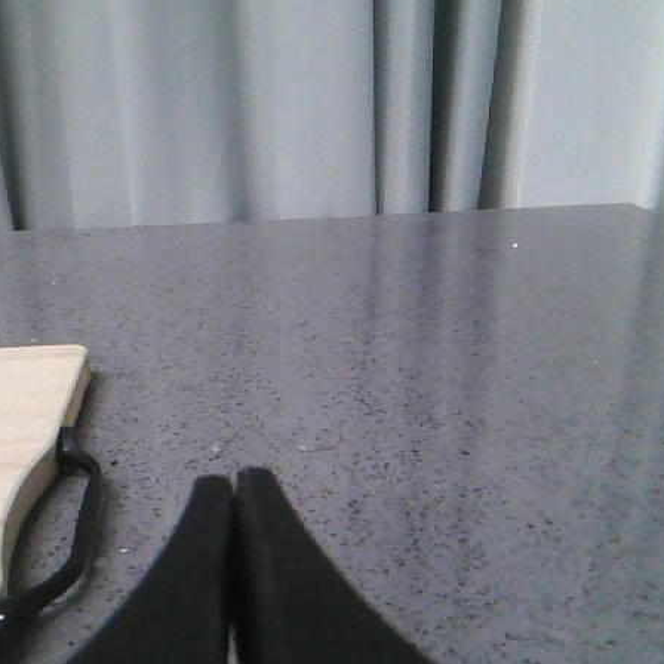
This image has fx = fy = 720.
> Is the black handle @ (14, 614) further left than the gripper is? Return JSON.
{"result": true}
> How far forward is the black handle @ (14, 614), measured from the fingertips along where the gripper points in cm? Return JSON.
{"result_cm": 7.3}
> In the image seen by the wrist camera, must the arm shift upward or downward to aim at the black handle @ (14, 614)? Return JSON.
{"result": "down"}
